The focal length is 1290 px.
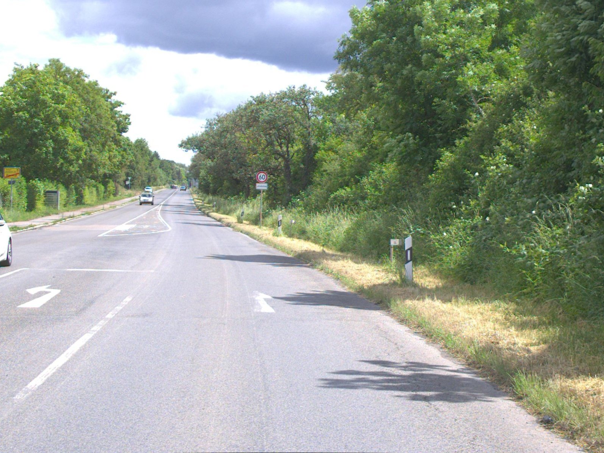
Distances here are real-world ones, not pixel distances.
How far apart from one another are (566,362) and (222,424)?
3.78 meters

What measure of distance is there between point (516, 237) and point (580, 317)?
516 cm

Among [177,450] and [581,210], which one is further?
[581,210]

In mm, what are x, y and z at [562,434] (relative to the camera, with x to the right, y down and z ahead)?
(1757, 1392, 8758)

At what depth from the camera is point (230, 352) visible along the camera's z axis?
42.8ft

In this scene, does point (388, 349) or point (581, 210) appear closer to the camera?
point (388, 349)

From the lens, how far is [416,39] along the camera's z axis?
3629 cm

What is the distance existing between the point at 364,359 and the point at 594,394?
3.66 metres

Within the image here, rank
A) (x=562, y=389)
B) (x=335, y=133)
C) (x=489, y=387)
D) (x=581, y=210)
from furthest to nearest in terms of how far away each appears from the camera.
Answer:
(x=335, y=133), (x=581, y=210), (x=489, y=387), (x=562, y=389)

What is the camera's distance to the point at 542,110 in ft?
95.5

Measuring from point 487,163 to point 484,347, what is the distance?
719 inches

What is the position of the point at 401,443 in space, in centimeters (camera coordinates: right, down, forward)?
(64, 137, 826)

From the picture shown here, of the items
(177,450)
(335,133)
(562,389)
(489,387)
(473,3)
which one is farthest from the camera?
(335,133)

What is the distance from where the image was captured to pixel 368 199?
5087cm

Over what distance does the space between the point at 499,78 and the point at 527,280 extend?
14.8m

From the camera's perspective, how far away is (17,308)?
692 inches

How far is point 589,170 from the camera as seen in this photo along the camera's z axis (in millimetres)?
19922

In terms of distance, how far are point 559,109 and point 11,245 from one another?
12.0m

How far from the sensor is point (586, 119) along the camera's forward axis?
2154cm

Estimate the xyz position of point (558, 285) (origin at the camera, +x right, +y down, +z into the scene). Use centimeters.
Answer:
(346, 79, 1754)

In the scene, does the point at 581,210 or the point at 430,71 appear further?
the point at 430,71

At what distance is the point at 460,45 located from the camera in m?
33.0

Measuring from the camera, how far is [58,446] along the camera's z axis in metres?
8.03
